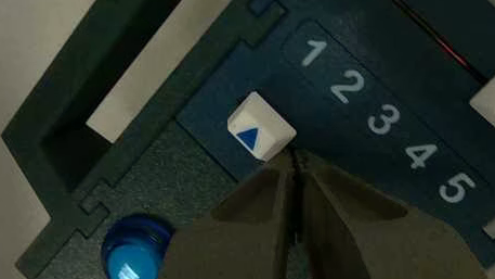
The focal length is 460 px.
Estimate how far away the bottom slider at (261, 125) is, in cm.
14.1
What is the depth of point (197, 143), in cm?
15.7
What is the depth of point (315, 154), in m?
0.134
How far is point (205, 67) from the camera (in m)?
0.151
